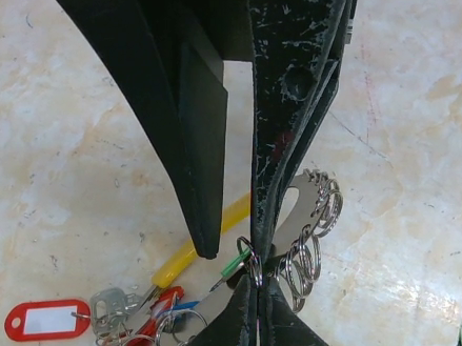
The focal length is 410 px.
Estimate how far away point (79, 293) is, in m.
0.23
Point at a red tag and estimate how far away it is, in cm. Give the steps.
Pixel: (40, 321)
Opposite edges: (4, 323), (88, 317)
Span in pixels = sqrt((88 - 4)^2 + (323 - 317)^2) = 84 px
Physical span: about 4.8 cm
Depth = focal length * physical span / span in pixels = 410 * 4.8 / 84 = 23.4 cm
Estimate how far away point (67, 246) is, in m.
0.25
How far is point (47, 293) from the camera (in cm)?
23.6
